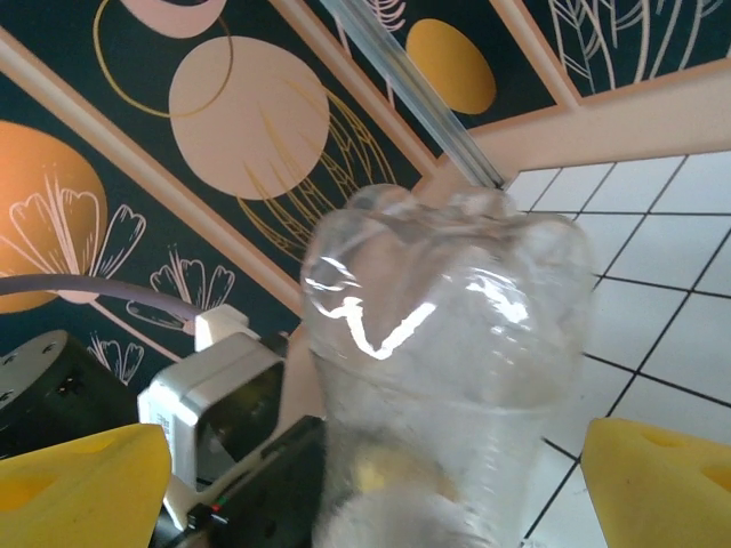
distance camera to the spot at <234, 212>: 28.6 in.
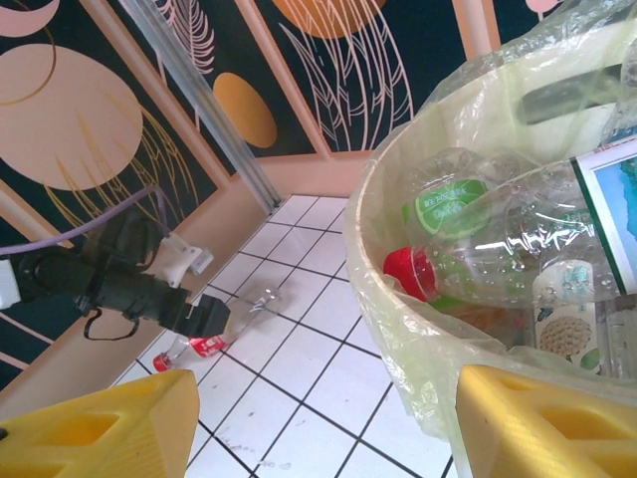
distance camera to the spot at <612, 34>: 10.1 in.
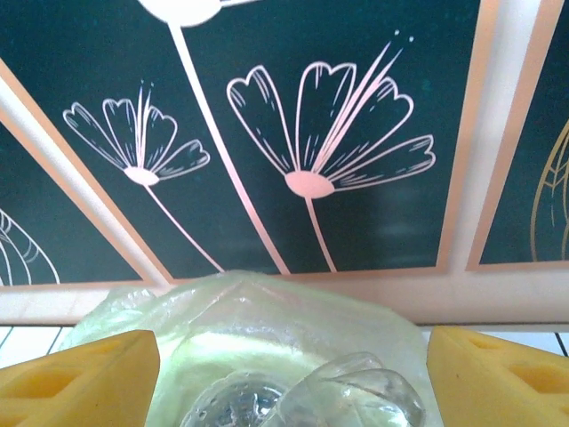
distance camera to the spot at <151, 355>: 3.5 in.
